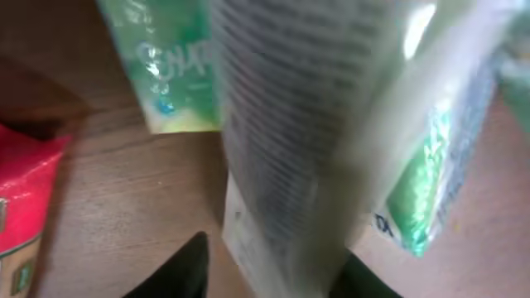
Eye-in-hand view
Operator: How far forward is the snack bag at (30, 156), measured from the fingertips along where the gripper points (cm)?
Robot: 3.6cm
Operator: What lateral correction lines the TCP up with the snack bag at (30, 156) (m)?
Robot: left by 0.106m
